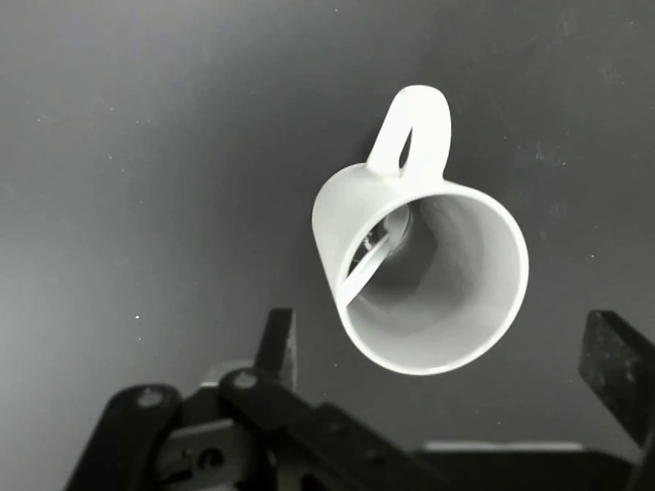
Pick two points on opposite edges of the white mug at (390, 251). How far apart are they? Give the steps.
Real span: about 7.4 cm
Endpoints: (330, 286), (488, 196)
Apparent span = sqrt((488 - 330)^2 + (286 - 196)^2) = 182 px
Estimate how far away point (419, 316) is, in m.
0.295
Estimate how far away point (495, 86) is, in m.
0.337
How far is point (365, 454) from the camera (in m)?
0.086
